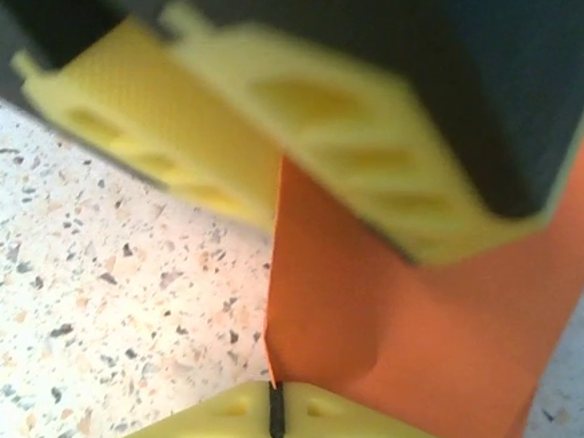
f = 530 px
Operator: Looking at this photo, what's the depth of the surface at (34, 423)?
1: 3.8 inches 2: 8.0 inches
Robot: 1
Operator: does the orange paper located at (443, 319) sit further than 9 inches away from the lens
1: Yes 2: No
Robot: 2
Operator: how about the surface at (46, 322), is it farther than 2.1 inches from the camera
1: Yes 2: No
Robot: 1
Operator: Determine whether the surface at (214, 258) is located at a distance greater than 2 inches from the camera.
1: No 2: Yes
Robot: 2
Operator: Distance, the orange paper located at (443, 319) to the surface at (34, 423)?
1: 6.6 inches 2: 0.9 inches 3: 1.8 inches 4: 3.4 inches
Robot: 4
Operator: How far off is the surface at (385, 317) from whoever took this picture?
1: 41.0 inches 2: 19.6 inches 3: 9.4 inches 4: 4.5 inches
Robot: 4
